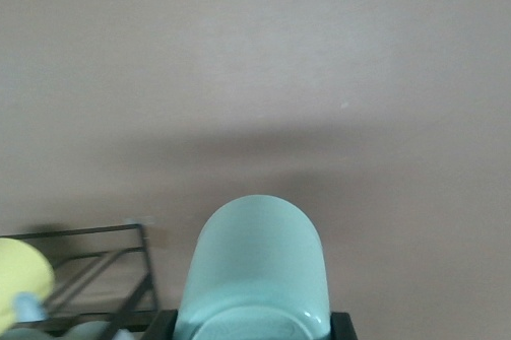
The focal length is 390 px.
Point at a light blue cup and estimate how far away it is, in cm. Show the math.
Pixel: (252, 333)
Opposite edges: (179, 310), (328, 310)
Size in pixels = 328 - 179 = 149 px
Physical size ≈ 5.3 cm
Depth = focal length * physical size / size in pixels = 390 * 5.3 / 149 = 13.9 cm
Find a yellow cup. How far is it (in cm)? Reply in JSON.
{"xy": [3, 268], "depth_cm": 34.4}
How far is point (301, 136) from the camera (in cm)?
41.8
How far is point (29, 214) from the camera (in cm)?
43.7
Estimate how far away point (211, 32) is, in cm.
39.2
